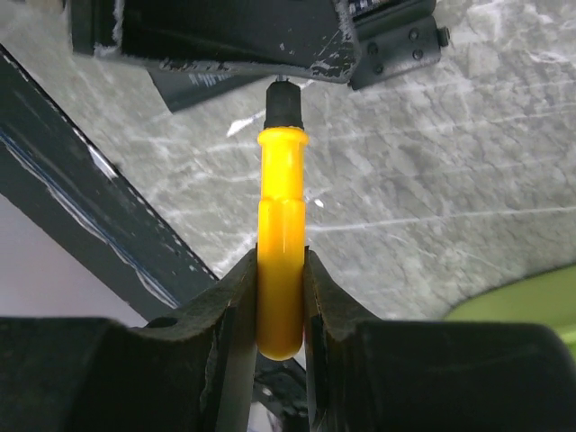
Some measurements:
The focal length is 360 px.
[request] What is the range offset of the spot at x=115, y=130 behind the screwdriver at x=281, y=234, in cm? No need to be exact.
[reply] Measured from the camera, the spot at x=115, y=130 sits behind the screwdriver at x=281, y=234 by 16 cm.
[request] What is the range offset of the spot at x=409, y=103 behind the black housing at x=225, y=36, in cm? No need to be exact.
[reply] Measured from the camera, the spot at x=409, y=103 sits behind the black housing at x=225, y=36 by 14 cm.
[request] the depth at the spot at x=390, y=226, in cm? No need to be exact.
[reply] From the look of it, the spot at x=390, y=226 is 29 cm from the camera.
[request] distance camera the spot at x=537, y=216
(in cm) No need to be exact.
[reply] Relative to the camera, the spot at x=537, y=216 sits at a depth of 27 cm.
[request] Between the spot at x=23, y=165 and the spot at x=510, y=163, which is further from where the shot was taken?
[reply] Depth comparison of the spot at x=510, y=163 and the spot at x=23, y=165: the farther is the spot at x=23, y=165.
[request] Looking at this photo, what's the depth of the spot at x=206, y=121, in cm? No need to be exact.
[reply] In this image, the depth of the spot at x=206, y=121 is roughly 27 cm.
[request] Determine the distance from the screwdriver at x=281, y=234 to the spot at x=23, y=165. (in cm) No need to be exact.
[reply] The screwdriver at x=281, y=234 and the spot at x=23, y=165 are 30 cm apart.
